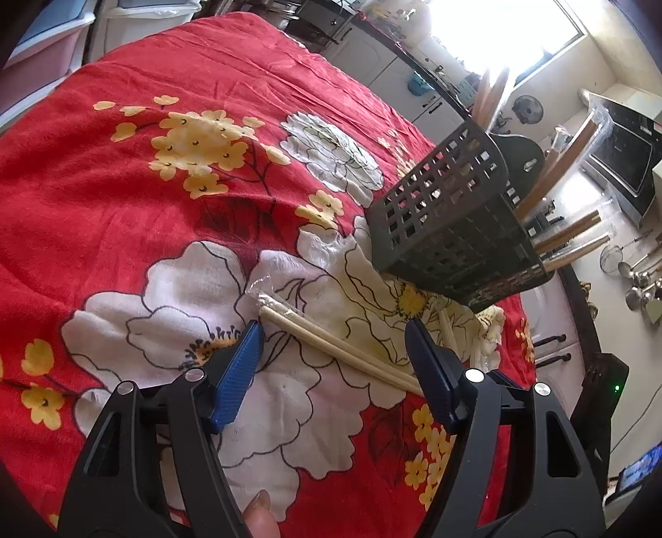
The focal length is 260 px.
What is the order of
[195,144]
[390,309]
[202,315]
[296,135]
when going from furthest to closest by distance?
[296,135] > [390,309] > [195,144] > [202,315]

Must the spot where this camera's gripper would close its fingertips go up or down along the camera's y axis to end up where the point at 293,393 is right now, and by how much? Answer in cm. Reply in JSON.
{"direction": "down", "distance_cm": 2.5}

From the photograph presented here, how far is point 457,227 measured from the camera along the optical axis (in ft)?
0.473

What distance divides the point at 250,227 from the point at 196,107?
0.351 ft

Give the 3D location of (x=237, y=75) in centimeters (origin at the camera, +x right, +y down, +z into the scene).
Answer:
(-9.3, -18.8, 19.0)

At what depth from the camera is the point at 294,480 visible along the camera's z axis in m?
0.082

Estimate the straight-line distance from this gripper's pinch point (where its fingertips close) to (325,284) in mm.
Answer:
27

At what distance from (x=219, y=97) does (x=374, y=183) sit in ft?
0.529

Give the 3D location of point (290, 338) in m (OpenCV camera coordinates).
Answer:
(-0.019, 0.036, 0.121)

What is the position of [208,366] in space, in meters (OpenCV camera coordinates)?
(-0.043, 0.036, 0.078)

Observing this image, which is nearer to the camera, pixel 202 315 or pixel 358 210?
pixel 202 315

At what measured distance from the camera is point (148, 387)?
7.0cm

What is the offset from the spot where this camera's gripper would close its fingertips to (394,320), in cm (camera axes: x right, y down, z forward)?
(4.4, 0.3, 3.6)

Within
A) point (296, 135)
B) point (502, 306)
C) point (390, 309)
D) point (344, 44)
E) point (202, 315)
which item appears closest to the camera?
point (202, 315)

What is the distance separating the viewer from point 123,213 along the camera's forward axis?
0.092 metres

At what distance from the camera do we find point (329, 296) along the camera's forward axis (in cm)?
14.3

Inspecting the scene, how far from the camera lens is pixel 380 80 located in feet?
4.617

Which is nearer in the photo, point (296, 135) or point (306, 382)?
point (306, 382)

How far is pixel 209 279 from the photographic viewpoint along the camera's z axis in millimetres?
106

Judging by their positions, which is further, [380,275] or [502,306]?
[502,306]

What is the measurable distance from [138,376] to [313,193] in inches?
5.93

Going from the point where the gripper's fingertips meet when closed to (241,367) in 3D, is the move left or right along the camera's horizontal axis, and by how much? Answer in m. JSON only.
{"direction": "left", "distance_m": 0.032}

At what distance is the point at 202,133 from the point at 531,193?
23.1 cm

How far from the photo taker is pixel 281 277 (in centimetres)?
12.9

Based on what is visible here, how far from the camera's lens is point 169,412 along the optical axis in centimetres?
5.3

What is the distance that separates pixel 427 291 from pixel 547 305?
61.2 centimetres

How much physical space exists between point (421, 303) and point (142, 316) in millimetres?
182
